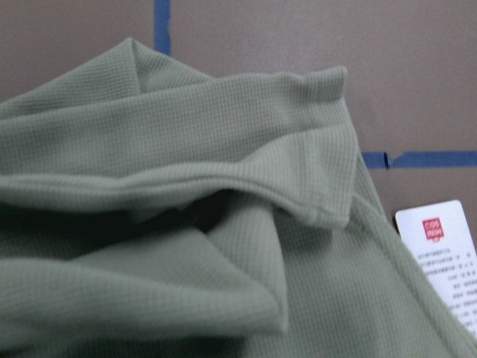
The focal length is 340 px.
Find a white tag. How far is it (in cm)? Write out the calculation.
Pixel: (434, 233)
Edges: (426, 205), (461, 322)
Span in pixels = √((461 − 426)² + (322 − 205)²) = 122 px
Physical span ≈ 6.1 cm
Distance = focal length × physical span ÷ span in pixels = 340 × 6.1 ÷ 122 = 17.0 cm
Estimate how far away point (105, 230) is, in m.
0.157
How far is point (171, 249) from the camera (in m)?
0.139
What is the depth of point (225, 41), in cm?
21.1
